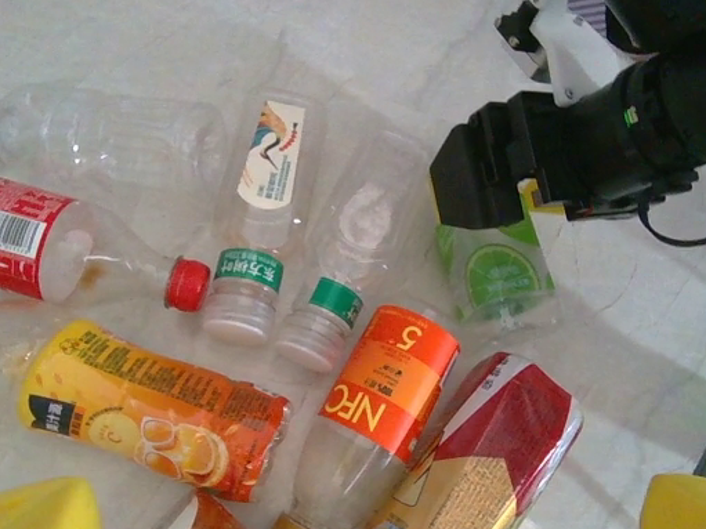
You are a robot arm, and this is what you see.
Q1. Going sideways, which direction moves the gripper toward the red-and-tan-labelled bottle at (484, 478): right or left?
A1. right

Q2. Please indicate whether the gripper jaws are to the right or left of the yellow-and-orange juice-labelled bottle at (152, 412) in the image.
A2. right

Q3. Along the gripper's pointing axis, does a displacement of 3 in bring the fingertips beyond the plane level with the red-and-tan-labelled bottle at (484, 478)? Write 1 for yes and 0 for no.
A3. 0

